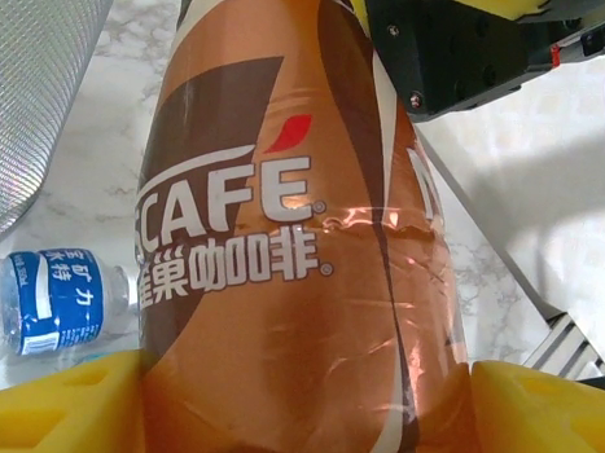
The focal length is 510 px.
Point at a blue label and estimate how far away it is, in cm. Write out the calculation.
Position in the image: (58, 280)
Edges: (55, 250), (62, 347)
Apparent size = √((62 − 55)² + (347 − 250)²) = 97 px
True size ≈ 5.9 cm
Depth = focal length × true size ÷ apparent size = 510 × 5.9 ÷ 97 = 31.0 cm
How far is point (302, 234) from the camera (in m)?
0.075
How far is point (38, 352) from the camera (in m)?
0.308
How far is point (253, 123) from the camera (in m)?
0.080
